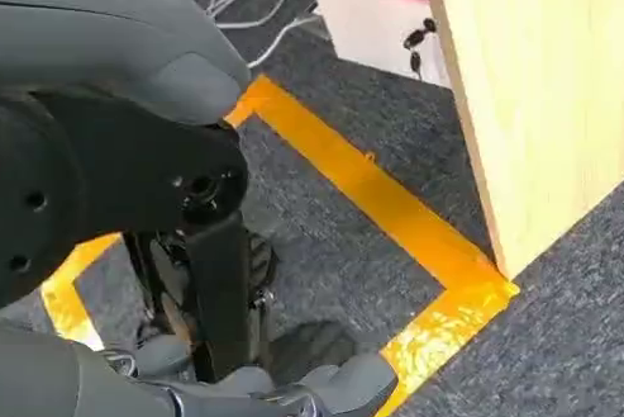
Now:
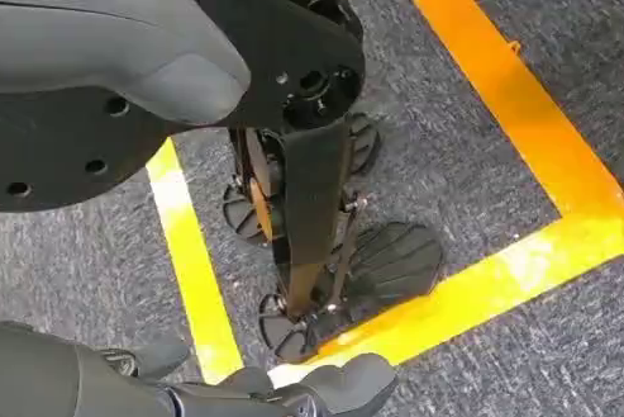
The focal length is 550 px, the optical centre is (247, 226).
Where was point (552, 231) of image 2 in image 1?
[441, 303]
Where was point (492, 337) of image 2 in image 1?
[417, 412]
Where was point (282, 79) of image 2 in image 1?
[177, 181]
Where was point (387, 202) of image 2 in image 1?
[294, 308]
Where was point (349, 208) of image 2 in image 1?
[258, 304]
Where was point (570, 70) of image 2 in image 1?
[418, 168]
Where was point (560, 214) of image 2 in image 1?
[443, 287]
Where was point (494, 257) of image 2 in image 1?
[399, 337]
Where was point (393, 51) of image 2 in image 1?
[271, 177]
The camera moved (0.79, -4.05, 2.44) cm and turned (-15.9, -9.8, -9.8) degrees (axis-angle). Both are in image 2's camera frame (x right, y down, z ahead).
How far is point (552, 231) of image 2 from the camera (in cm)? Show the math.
Same point in image 1: (441, 303)
Lens distortion: small
Without the rotation = (441, 303) rotated by (15.9, 9.8, 9.8) degrees = (548, 193)
Disparity in y = 193 - 231 = -38 px
Pixels from centre = 193 - 226 = -33 px
Depth = (focal length * move down - pixels from centre * move ahead) / disparity = (550 * (-4.05) - (-33) * 2.44) / (-38) = (-2227.5 - (-80.52)) / (-38) = -2146.98 / (-38) = 56.5 cm
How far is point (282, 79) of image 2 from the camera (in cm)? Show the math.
Same point in image 1: (177, 181)
Lens distortion: small
Without the rotation = (177, 181) rotated by (15.9, 9.8, 9.8) degrees = (293, 17)
Disparity in y = 17 - 79 = -62 px
Pixels from centre = 17 - 226 = -209 px
Depth = (focal length * move down - pixels from centre * move ahead) / disparity = (550 * (-4.05) - (-209) * 2.44) / (-62) = (-2227.5 - (-509.96)) / (-62) = -1717.54 / (-62) = 27.7 cm
